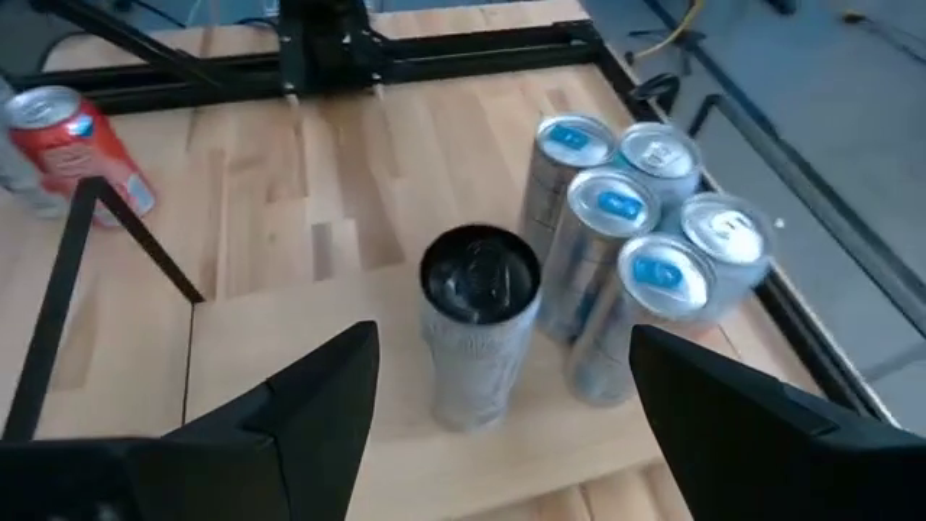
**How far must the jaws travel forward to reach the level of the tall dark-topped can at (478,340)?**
roughly 8.5 cm

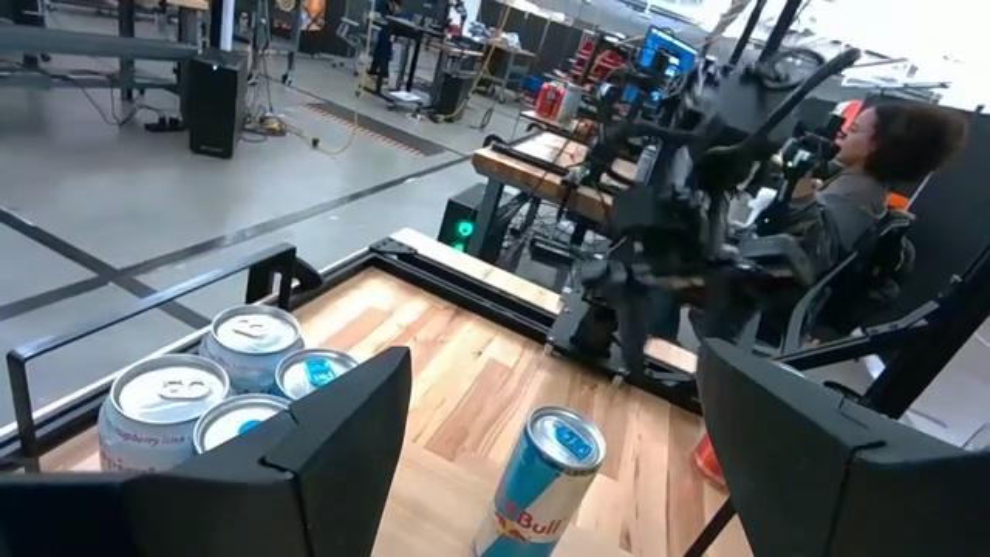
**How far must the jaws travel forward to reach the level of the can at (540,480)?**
roughly 14.9 cm

